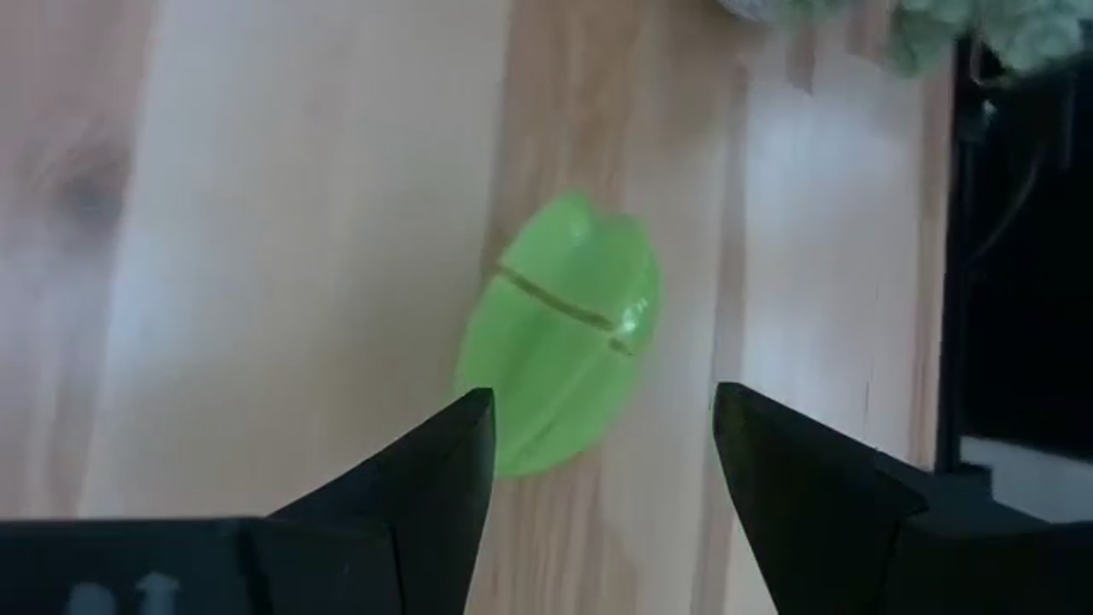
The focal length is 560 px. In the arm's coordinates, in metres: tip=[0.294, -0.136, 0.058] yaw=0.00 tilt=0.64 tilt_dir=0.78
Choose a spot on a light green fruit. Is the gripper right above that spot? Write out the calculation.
Light green fruit: at (564, 318)
Going straight down, the gripper lands at: (541, 401)
Offset right in the picture ≈ 0.003 m
Offset up in the picture ≈ 0.020 m
Picture right, in the arm's axes = (cos(yaw), sin(yaw)) = (cos(0.00), sin(0.00)) = (1.000, 0.000)
Picture up, in the arm's axes = (-sin(yaw), cos(yaw)) = (0.000, 1.000)
Move = offset right · picture right + offset up · picture up = 0.003 · (1.000, 0.000) + 0.020 · (0.000, 1.000) = (0.003, 0.020) m
New position = tip + move = (0.294, -0.136) + (0.003, 0.020) = (0.297, -0.116) m
Distance to move = √(0.003² + 0.020²) = 0.02022 m
Lined up (within 0.02 m)? 0.02022 ≥ 0.02, so no
